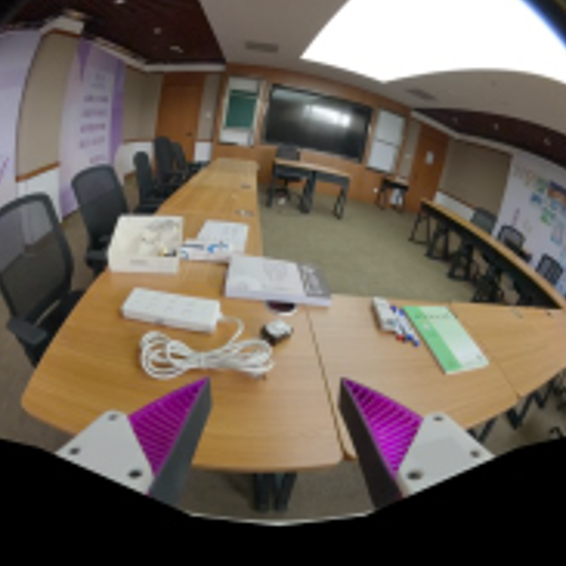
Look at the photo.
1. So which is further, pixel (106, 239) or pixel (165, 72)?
pixel (165, 72)
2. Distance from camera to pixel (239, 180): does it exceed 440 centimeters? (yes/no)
No.
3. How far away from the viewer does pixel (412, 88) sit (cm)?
326
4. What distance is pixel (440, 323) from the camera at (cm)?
73
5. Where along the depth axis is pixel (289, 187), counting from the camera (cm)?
527
